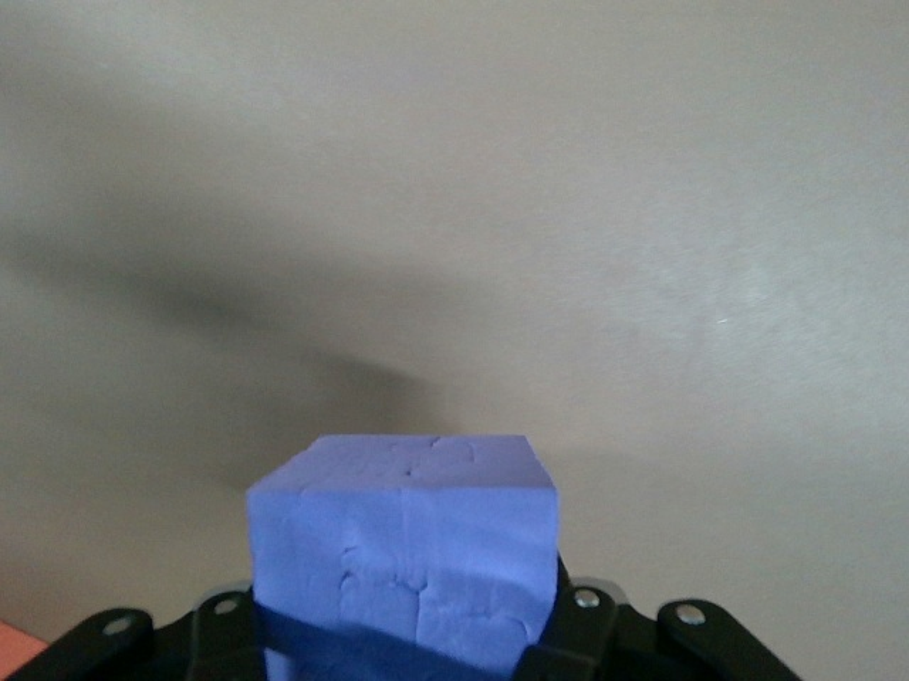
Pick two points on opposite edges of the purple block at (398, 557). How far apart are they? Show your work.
Actual size ≈ 5.7 cm
Opposite edges: (253, 557), (556, 557)
Size in the image = 556 − 253 = 303 px
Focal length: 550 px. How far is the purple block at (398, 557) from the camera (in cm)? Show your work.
Depth = focal length × actual size / size in the image = 550 × 5.7 / 303 = 10.3 cm
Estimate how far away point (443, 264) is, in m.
0.239
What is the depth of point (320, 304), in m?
0.246
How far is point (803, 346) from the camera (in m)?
0.228
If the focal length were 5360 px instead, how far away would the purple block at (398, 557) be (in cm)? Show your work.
Depth = focal length × actual size / size in the image = 5360 × 5.7 / 303 = 100.8 cm
